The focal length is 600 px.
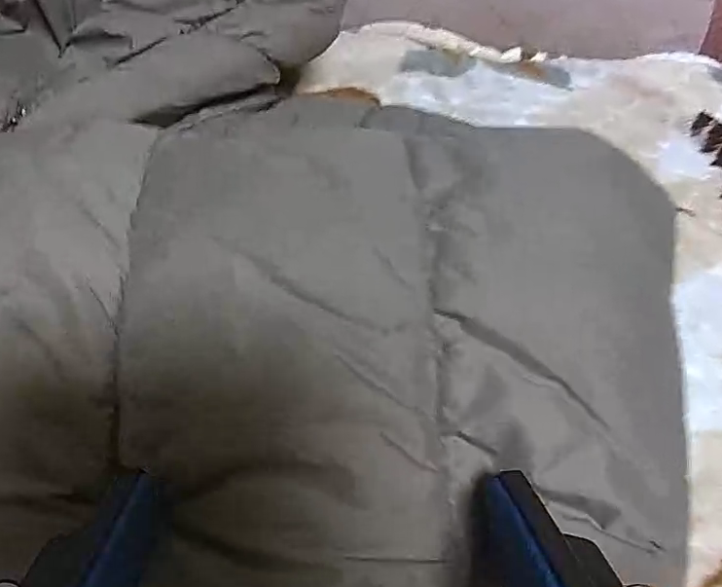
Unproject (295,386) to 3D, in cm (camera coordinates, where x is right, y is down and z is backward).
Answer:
(-1.4, 1.9, -12.3)

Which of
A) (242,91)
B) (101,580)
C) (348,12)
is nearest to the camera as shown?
(101,580)

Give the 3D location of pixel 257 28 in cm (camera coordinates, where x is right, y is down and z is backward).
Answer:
(-4.2, -11.2, -23.3)

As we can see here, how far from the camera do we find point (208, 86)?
22.8 centimetres

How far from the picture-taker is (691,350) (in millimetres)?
208

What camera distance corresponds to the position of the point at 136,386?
0.125 meters

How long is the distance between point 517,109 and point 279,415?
0.246m

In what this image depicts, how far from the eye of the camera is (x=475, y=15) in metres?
0.355

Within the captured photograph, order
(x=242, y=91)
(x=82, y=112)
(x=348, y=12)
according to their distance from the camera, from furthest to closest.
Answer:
(x=348, y=12) > (x=242, y=91) > (x=82, y=112)

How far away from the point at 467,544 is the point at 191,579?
0.179 feet

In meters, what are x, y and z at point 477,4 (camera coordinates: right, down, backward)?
(0.077, -0.187, -0.350)

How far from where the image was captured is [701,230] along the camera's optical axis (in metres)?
0.251

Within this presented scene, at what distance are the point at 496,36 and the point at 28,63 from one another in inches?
11.24

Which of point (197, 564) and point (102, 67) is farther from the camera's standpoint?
point (102, 67)

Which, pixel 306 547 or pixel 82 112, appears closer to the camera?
pixel 306 547

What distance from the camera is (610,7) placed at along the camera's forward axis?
13.61 inches

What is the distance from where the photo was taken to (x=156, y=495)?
0.106 metres

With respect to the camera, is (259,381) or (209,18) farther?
(209,18)

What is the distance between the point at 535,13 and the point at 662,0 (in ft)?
0.315

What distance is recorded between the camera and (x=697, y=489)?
175 millimetres

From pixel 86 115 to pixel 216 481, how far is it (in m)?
0.167

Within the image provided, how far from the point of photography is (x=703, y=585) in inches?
6.11

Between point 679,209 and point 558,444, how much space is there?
0.191 m
